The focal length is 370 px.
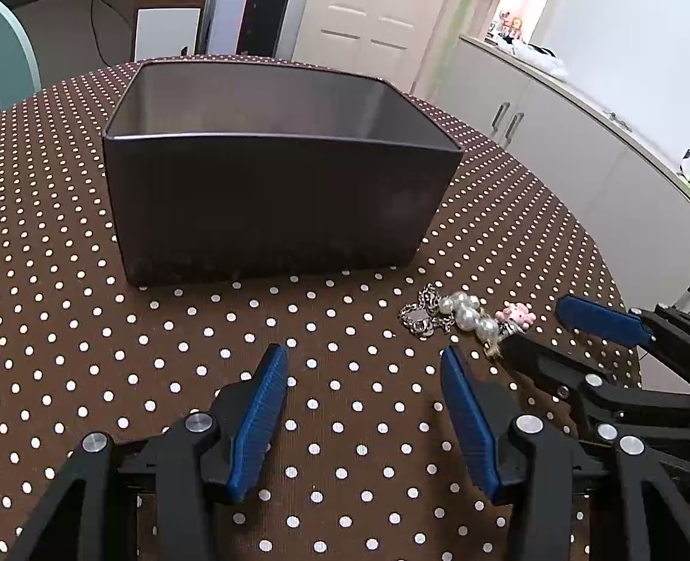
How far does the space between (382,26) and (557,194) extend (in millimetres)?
1625

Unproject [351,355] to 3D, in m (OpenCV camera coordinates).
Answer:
(0.002, 0.030, 0.144)

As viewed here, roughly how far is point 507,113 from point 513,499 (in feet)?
3.825

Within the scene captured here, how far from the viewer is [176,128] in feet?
0.588

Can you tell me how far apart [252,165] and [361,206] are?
5.1 centimetres

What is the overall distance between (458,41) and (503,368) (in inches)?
53.19

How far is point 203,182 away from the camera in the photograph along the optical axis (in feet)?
0.378

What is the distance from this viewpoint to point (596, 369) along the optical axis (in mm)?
117

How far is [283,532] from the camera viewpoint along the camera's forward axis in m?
0.092

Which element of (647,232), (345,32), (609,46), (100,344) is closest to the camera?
(100,344)

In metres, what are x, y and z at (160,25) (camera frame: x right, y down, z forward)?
(-0.749, -0.987, 1.049)

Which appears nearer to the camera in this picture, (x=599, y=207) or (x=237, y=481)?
(x=237, y=481)

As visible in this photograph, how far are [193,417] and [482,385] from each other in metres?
0.076

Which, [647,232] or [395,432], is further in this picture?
[647,232]

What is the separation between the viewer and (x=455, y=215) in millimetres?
240

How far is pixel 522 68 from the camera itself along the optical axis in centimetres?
87.9

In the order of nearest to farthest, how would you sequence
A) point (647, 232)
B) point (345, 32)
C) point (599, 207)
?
1. point (647, 232)
2. point (599, 207)
3. point (345, 32)

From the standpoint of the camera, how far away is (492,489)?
6.3 centimetres

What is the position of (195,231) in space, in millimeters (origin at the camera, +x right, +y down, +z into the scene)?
(-56, -18, 130)

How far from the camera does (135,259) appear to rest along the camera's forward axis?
129 mm

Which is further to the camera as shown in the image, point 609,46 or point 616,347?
point 609,46

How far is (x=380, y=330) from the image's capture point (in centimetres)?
15.7

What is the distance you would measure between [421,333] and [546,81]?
1026 mm
